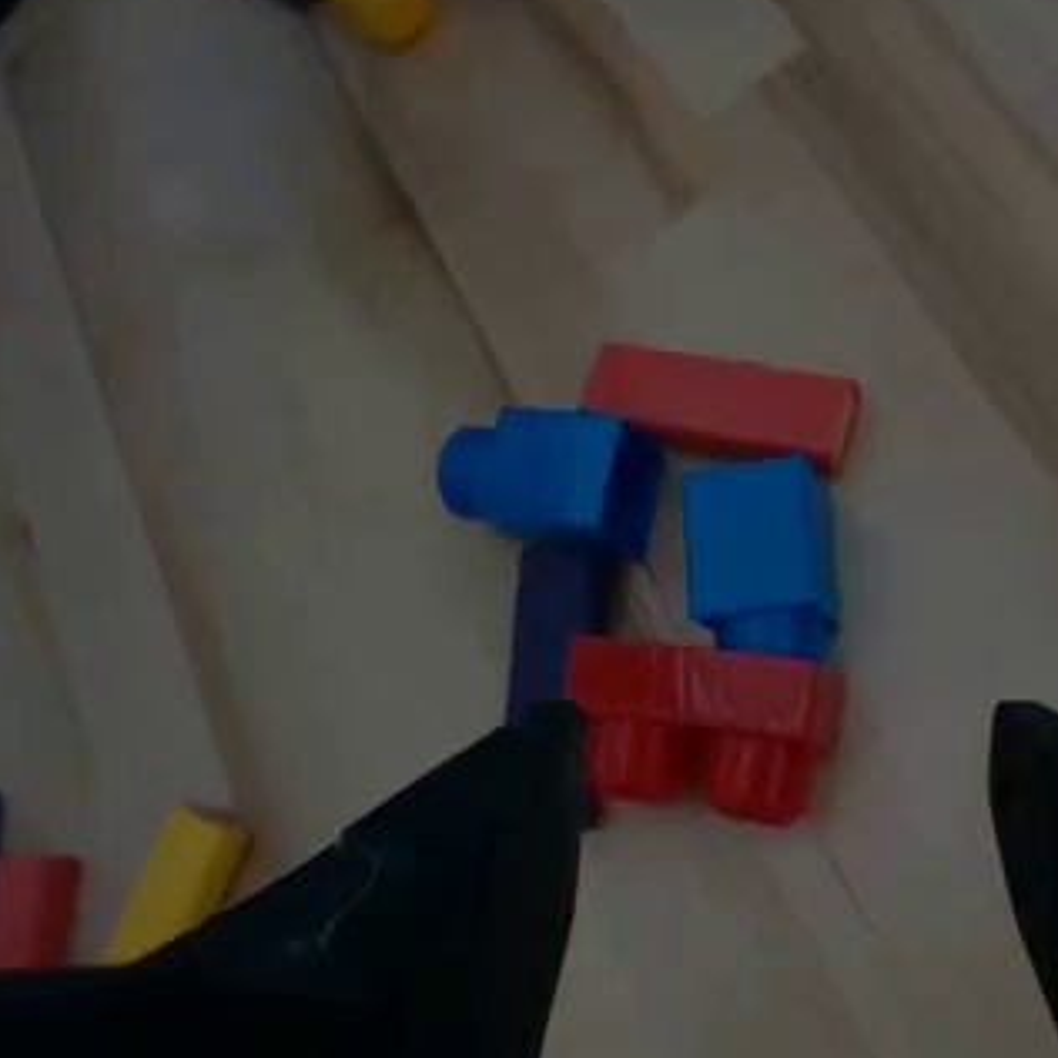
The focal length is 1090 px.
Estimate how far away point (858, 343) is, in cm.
30.4
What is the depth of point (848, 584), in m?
0.287
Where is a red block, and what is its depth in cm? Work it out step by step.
Position in the image: (731, 406)
Edges: (587, 384), (851, 428)
Apparent size = √((851 − 587)² + (428 − 384)²) = 268 px
True size ≈ 7.7 cm
Distance from the camera = focal length × true size / apparent size = 1090 × 7.7 / 268 = 31.3 cm
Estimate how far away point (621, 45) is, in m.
0.361
